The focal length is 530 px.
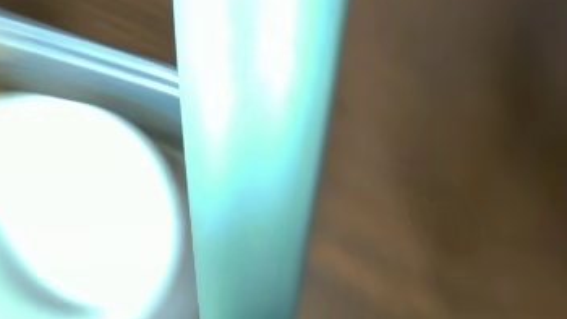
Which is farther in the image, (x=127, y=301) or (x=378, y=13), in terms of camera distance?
(x=378, y=13)

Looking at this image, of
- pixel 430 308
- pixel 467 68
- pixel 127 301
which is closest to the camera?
pixel 127 301

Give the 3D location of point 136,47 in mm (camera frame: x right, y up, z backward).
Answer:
(-88, 67, -315)

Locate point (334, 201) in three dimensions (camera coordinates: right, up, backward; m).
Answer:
(0.028, -0.024, -0.300)

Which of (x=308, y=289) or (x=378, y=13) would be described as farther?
(x=378, y=13)

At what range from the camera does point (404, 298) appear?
0.291m

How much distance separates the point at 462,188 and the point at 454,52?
0.256 feet

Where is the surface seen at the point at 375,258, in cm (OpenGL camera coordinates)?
(5.0, -5.5, -29.5)

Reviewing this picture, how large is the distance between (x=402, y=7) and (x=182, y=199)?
0.176 meters

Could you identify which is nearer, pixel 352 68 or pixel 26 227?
pixel 26 227

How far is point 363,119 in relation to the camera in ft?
1.010

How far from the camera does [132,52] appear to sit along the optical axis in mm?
315

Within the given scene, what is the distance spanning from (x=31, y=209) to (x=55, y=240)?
0.020 metres

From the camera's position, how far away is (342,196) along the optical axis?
0.986 feet

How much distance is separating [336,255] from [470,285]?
75 mm

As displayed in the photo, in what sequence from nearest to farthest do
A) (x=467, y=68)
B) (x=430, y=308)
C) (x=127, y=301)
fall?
(x=127, y=301), (x=430, y=308), (x=467, y=68)

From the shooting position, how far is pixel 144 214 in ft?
0.806

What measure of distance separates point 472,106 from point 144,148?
7.31 inches

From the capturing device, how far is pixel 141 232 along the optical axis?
0.250 m

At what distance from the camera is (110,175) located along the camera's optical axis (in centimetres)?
24.7

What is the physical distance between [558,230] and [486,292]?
5.2cm

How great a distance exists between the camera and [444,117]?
12.12 inches

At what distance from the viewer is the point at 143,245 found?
9.82 inches
